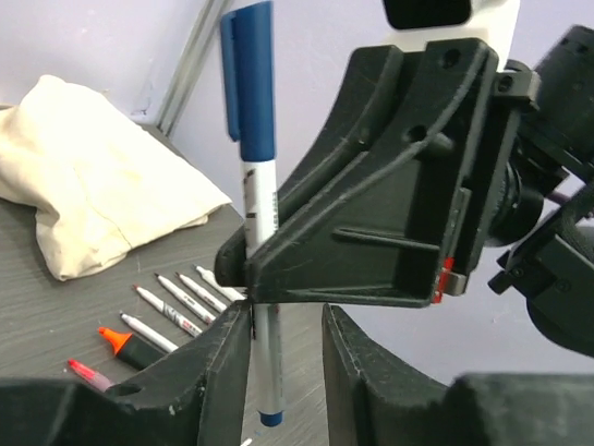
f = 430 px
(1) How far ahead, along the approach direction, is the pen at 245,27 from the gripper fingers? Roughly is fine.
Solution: 0.04 metres
